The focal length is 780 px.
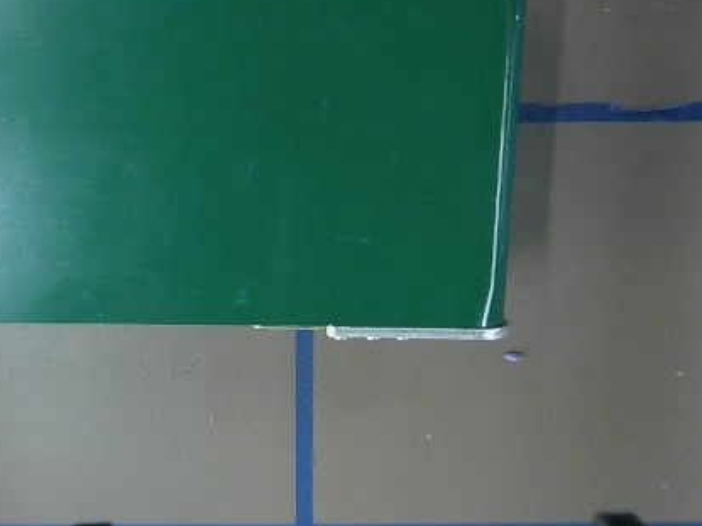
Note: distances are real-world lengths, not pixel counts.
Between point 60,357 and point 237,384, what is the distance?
0.327 feet

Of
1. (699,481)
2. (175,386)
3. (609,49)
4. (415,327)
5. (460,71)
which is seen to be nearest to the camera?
(460,71)

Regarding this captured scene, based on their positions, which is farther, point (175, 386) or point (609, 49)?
point (175, 386)

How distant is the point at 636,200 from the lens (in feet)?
1.384

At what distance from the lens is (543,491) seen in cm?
46.7

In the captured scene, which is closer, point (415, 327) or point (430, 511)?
point (415, 327)

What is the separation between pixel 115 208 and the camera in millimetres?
332

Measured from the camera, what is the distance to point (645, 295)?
43.7cm

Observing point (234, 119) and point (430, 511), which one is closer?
point (234, 119)

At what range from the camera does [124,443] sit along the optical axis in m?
0.442

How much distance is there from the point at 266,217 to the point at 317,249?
0.026 metres

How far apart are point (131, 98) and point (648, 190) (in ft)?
0.880

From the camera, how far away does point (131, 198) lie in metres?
0.331

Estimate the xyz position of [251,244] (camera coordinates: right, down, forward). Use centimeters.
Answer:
(-4.4, -0.8, 33.9)

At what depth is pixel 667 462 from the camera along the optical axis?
466 mm

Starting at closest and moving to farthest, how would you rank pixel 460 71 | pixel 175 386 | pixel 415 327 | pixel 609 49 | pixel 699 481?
pixel 460 71
pixel 415 327
pixel 609 49
pixel 175 386
pixel 699 481

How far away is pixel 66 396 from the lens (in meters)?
0.432

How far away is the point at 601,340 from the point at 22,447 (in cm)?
33.1

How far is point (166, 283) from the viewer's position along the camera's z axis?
34.1cm

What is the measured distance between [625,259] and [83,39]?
0.970 feet

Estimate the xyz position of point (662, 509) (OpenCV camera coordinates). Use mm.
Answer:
(181, 144, 474)

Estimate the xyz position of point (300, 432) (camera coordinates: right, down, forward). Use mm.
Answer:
(-29, 96, 447)

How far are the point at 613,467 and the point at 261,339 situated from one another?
216 millimetres
